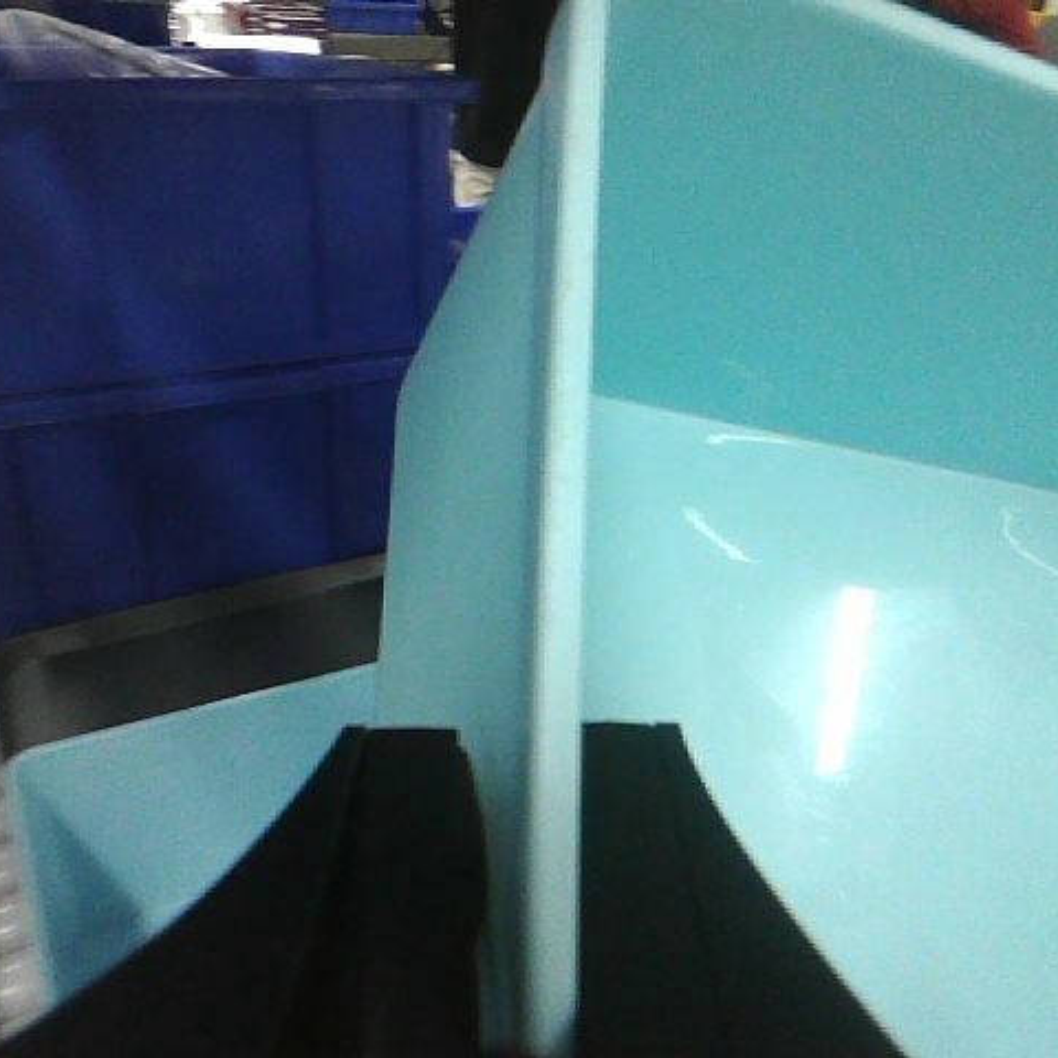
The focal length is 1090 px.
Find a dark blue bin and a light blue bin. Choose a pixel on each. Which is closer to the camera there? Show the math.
Dark blue bin: at (122, 230), depth ≈ 60.3 cm
Light blue bin: at (812, 424), depth ≈ 23.7 cm
Comparison: 23.7 < 60.3
Closer to the camera: light blue bin
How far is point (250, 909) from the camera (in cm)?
8.2
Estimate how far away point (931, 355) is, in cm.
22.3
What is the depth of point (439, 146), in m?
0.691
